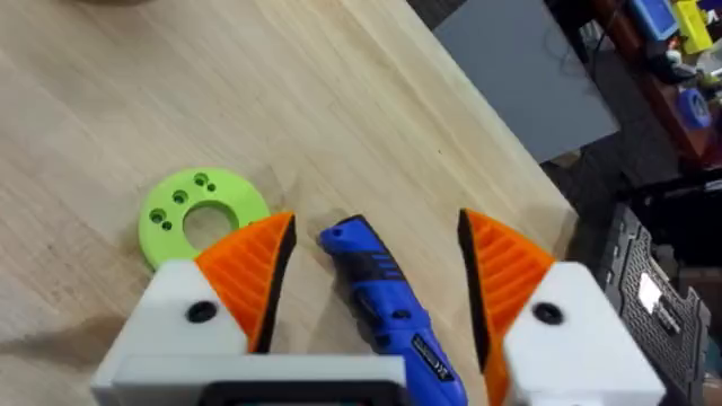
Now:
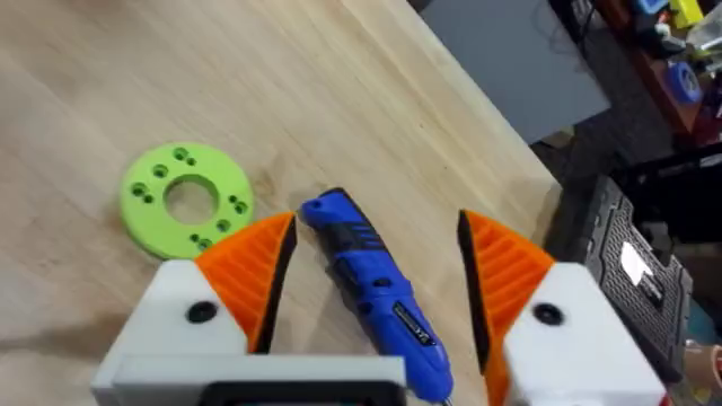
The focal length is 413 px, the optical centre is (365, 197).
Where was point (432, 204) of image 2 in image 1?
[449, 232]
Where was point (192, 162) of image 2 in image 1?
[212, 188]
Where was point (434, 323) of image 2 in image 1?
[451, 355]
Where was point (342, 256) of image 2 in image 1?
[360, 286]
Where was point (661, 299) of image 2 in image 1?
[680, 332]
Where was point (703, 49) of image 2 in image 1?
[712, 75]
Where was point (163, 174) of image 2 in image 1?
[182, 200]
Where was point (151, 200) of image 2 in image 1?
[170, 226]
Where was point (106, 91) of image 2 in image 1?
[128, 114]
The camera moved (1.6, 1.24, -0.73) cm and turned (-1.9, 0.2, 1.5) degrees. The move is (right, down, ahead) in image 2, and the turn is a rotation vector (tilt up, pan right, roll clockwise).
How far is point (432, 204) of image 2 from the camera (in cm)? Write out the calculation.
In image 1: (449, 232)
Lens distortion: small
Without the rotation = (449, 232) rotated by (1.9, -0.2, -1.5) degrees = (448, 216)
Parallax in x = 448 - 432 = 16 px
Pixels from centre = 448 - 365 = 83 px
Depth = (focal length * move right - pixels from centre * move ahead) / parallax = (413 * 1.6 - 83 * (-0.73)) / 16 = (660.8 - (-60.59)) / 16 = 721.39 / 16 = 45.1 cm
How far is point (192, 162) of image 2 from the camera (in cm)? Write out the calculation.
In image 1: (212, 188)
Lens distortion: small
Without the rotation = (212, 188) rotated by (1.9, -0.2, -1.5) degrees = (210, 178)
Parallax in x = 210 - 192 = 18 px
Pixels from centre = 210 - 365 = -155 px
Depth = (focal length * move right - pixels from centre * move ahead) / parallax = (413 * 1.6 - (-155) * (-0.73)) / 18 = (660.8 - 113.15) / 18 = 547.65 / 18 = 30.4 cm
